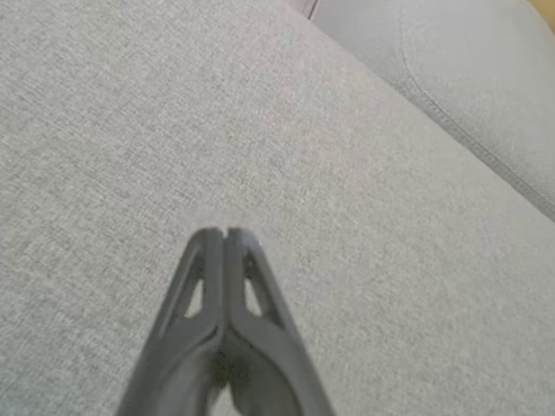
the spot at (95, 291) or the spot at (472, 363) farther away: the spot at (472, 363)
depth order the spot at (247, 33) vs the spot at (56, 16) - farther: the spot at (247, 33)
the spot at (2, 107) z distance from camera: 0.177 metres
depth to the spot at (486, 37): 0.809 metres
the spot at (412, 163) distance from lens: 0.340 metres
